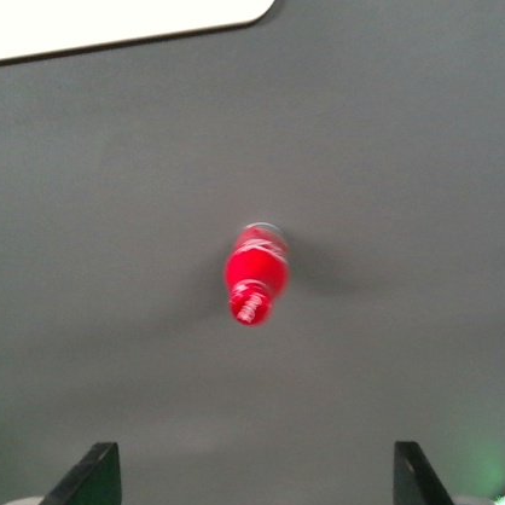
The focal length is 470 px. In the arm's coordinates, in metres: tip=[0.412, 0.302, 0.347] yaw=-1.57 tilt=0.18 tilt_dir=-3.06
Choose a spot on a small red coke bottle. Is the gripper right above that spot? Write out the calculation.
Small red coke bottle: pixel (257, 268)
Spot straight below the gripper: (265, 273)
Offset right in the picture ≈ -0.006 m
Offset up in the picture ≈ 0.002 m
Picture right, in the arm's axes = (cos(yaw), sin(yaw)) = (cos(-1.57), sin(-1.57)) = (0.001, -1.000)
Picture up, in the arm's axes = (-sin(yaw), cos(yaw)) = (1.000, 0.001)
Move = offset right × picture right + offset up × picture up = -0.006 × (0.001, -1.000) + 0.002 × (1.000, 0.001) = (0.002, 0.006) m
Goal = tip + move = (0.412, 0.302) + (0.002, 0.006) = (0.414, 0.308) m
Distance to move = √(0.002² + 0.006²) = 0.006 m
Lined up (within 0.02 m)? 0.006 < 0.02, so yes
